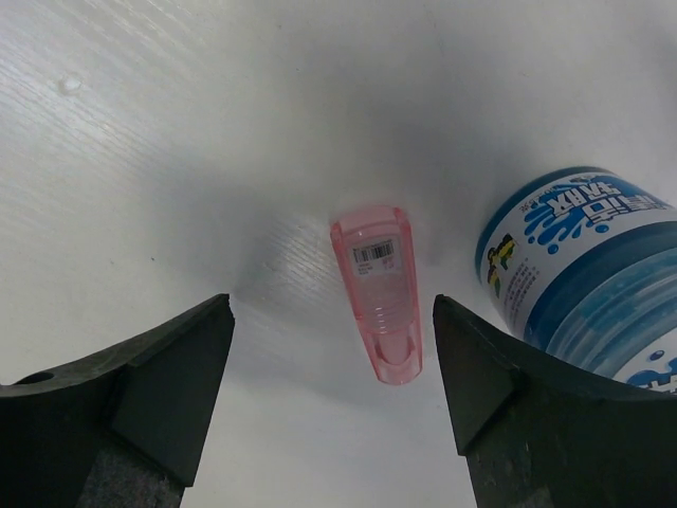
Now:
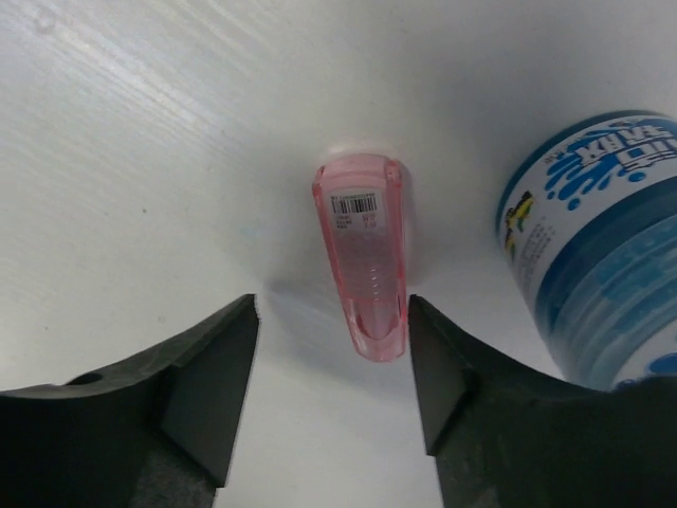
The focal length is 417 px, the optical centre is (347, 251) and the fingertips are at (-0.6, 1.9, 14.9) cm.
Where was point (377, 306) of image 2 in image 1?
[395, 335]
